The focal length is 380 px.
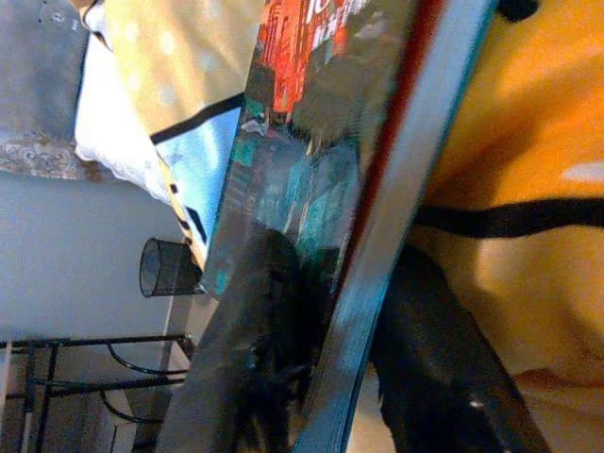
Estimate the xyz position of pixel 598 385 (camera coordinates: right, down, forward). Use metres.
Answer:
(0.063, 0.034, 0.081)

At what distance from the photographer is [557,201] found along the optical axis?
0.246 ft

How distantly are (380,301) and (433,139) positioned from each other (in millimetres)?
31

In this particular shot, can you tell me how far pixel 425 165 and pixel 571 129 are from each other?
33 mm

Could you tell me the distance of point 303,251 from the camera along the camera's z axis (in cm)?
8.8

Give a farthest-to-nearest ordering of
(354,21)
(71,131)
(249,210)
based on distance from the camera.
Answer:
1. (71,131)
2. (249,210)
3. (354,21)

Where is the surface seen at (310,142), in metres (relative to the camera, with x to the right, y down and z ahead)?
(0.003, -0.022, 0.105)

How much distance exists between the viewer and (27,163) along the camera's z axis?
1.063 m

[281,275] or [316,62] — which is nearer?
[281,275]

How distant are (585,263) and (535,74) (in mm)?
37

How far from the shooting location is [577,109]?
0.241 feet

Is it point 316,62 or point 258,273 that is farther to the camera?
point 316,62

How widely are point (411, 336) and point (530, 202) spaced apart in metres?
0.040

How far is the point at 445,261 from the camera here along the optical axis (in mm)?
86

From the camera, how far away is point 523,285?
80 millimetres

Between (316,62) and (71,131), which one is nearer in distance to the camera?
(316,62)

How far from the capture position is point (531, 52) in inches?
2.85

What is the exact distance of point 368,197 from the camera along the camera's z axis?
70mm

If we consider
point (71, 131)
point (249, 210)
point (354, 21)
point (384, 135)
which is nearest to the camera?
point (384, 135)

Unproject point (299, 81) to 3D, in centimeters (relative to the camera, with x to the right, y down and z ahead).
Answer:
(0.0, -4.7, 12.5)

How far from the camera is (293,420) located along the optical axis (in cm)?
6.9

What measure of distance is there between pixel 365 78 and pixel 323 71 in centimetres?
3.2
